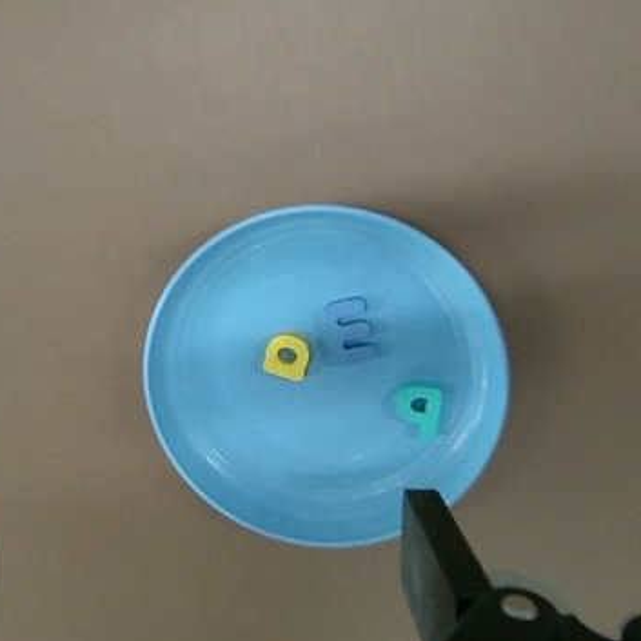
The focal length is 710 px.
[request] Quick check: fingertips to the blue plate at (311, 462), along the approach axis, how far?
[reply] 23.9 cm.
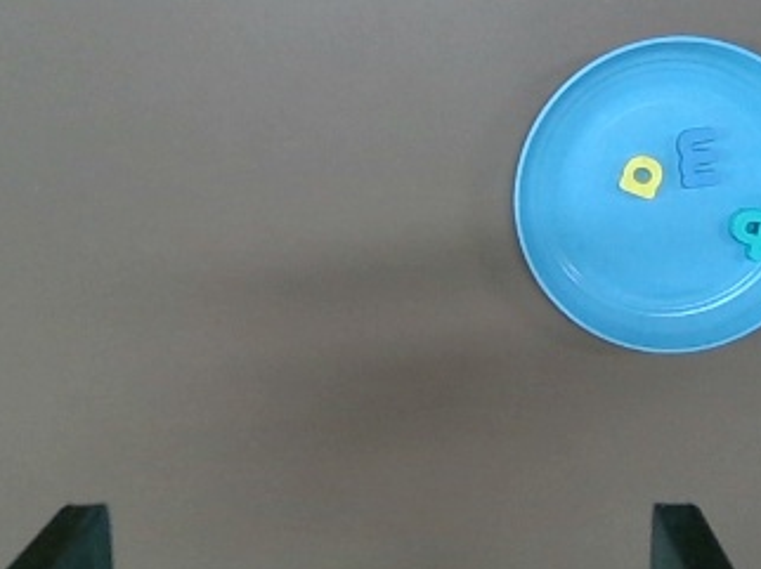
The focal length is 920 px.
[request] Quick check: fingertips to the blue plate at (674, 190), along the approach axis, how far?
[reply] 41.5 cm.
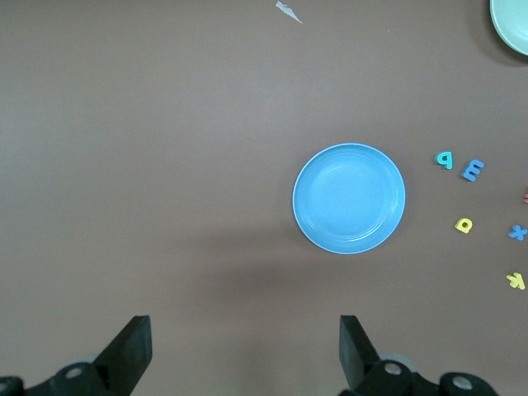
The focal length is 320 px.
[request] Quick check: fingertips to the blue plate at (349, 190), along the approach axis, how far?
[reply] 41.6 cm.
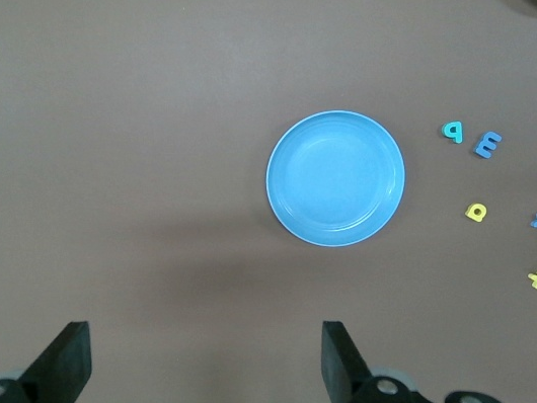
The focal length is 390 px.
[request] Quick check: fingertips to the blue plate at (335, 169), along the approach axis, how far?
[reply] 41.6 cm.
